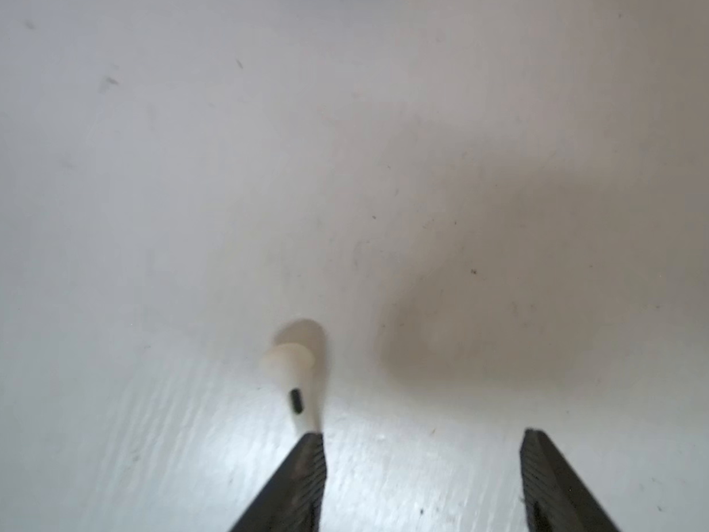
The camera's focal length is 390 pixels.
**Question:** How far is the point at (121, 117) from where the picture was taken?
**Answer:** ~13.3 cm

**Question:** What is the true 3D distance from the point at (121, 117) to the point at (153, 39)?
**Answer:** ~2.5 cm

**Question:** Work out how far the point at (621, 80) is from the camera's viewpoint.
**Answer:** ~11.3 cm

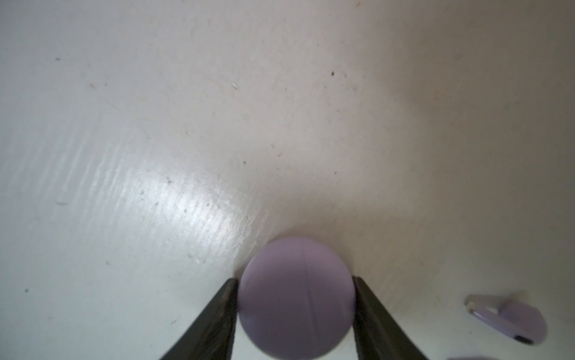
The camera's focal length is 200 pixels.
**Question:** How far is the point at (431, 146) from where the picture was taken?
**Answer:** ~8.9 cm

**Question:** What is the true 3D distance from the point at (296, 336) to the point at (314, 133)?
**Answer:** ~7.6 cm

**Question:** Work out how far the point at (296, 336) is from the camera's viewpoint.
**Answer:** ~7.8 cm

